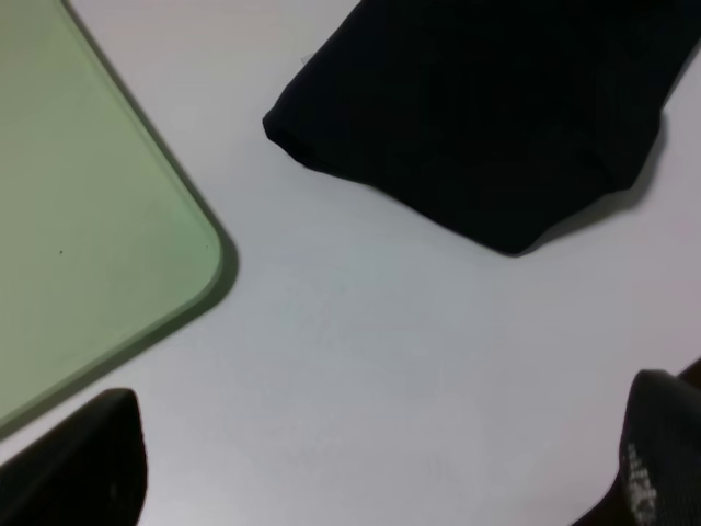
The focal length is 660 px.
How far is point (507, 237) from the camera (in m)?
0.371
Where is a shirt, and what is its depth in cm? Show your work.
Location: (493, 109)
Endpoints: (264, 127), (658, 127)
Size in pixels = 658 - 264 = 394 px
True size ≈ 23.3 cm
Distance = focal length * true size / size in pixels = 660 * 23.3 / 394 = 39.0 cm
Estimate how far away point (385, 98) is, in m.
0.373
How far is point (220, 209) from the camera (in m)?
0.426
